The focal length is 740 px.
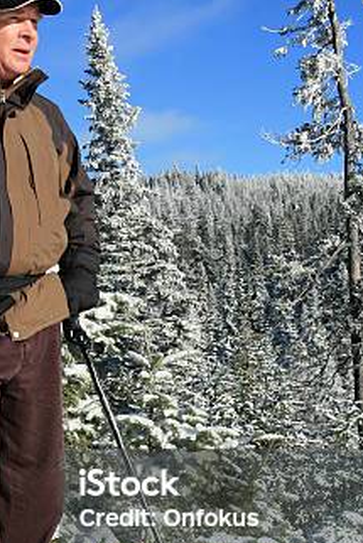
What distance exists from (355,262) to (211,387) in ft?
43.2

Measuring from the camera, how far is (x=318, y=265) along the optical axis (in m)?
15.3

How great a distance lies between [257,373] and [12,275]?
26125 millimetres

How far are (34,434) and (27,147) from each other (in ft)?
3.73

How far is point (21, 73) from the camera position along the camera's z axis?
2884mm

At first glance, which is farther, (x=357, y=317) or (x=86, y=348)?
(x=357, y=317)

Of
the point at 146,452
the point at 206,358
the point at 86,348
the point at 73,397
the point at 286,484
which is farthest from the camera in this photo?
the point at 206,358

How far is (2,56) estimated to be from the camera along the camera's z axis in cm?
284

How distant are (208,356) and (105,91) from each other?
1688cm

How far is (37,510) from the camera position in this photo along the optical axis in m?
2.90

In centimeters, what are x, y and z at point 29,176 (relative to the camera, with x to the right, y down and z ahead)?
(-59, -37, 287)

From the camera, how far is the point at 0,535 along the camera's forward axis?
2.90 m

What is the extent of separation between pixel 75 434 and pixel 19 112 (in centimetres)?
252

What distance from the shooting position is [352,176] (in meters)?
15.0

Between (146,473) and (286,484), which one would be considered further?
(286,484)

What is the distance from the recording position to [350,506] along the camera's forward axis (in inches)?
419

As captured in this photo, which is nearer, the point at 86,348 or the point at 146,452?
the point at 86,348

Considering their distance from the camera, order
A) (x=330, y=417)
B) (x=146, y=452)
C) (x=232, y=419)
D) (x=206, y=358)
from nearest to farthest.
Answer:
(x=146, y=452), (x=330, y=417), (x=232, y=419), (x=206, y=358)

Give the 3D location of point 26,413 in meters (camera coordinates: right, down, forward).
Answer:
(-0.62, 0.57, 2.90)

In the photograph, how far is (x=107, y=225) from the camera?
724 inches

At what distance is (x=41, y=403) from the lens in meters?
2.94

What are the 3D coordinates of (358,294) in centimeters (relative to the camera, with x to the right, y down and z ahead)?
(349, 46, 1487)

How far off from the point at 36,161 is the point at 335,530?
28.9ft
